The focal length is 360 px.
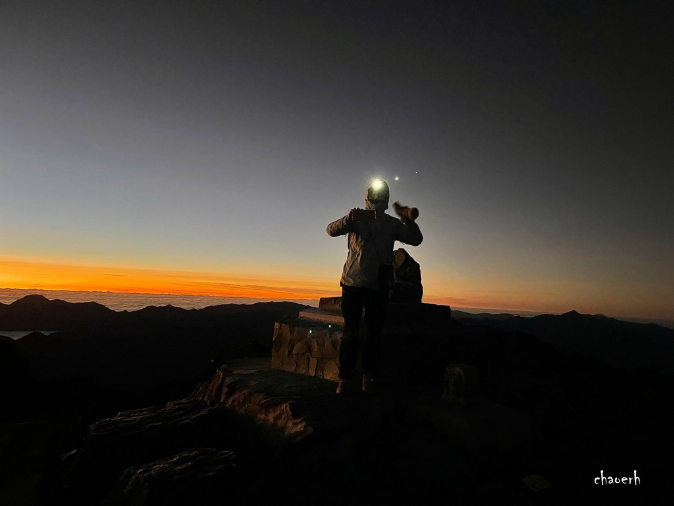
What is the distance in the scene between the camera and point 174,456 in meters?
3.51

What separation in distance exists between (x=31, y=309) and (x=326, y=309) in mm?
82938

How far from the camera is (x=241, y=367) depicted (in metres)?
6.41

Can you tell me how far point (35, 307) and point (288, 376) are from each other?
276 ft

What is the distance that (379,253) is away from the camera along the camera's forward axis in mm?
4117

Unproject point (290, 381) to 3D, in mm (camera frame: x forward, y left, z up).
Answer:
(5102, 663, -1838)

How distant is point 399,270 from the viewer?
26.7 feet

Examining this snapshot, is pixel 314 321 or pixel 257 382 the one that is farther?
pixel 314 321

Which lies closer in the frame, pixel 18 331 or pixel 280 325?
pixel 280 325

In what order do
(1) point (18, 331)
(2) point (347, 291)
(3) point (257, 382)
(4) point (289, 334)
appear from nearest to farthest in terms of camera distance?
(2) point (347, 291) → (3) point (257, 382) → (4) point (289, 334) → (1) point (18, 331)

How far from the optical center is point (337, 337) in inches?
205

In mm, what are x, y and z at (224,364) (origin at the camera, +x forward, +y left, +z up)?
(6953, 2184, -2172)

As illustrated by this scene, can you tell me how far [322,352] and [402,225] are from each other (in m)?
2.38

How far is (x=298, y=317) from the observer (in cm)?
682

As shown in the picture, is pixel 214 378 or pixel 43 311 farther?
pixel 43 311

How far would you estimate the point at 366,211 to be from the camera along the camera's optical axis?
391 centimetres

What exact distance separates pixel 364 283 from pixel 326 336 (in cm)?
172

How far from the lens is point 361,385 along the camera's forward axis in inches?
180

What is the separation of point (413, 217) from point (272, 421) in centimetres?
306

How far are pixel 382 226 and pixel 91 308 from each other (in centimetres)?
8585

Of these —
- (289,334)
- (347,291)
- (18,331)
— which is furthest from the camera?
(18,331)

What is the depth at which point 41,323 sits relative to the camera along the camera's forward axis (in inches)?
2569

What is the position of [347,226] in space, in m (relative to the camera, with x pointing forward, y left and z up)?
(4.09, -0.12, 0.30)
